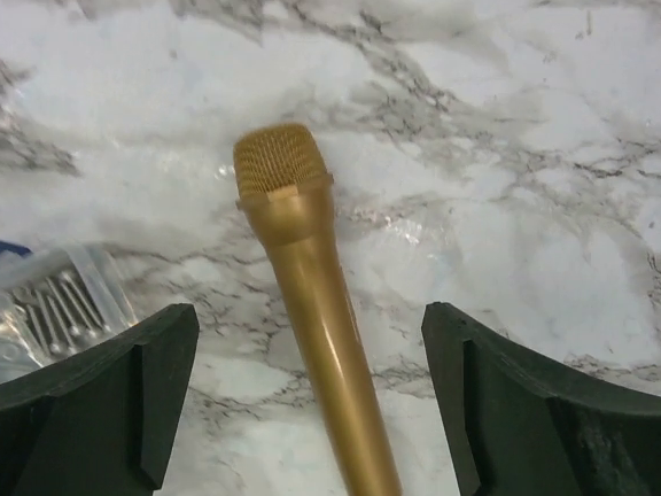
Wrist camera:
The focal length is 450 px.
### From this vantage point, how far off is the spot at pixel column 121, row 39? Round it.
24 centimeters

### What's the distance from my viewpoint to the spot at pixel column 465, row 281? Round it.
27 centimeters

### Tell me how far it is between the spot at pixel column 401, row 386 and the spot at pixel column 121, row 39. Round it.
25 centimeters

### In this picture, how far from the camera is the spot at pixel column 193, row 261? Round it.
25 centimeters

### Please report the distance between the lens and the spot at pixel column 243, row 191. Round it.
22 centimeters

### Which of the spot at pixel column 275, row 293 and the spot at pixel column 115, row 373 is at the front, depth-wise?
The spot at pixel column 115, row 373

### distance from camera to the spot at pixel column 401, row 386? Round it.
27 centimeters

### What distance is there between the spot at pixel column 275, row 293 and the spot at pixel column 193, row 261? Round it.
5 centimeters

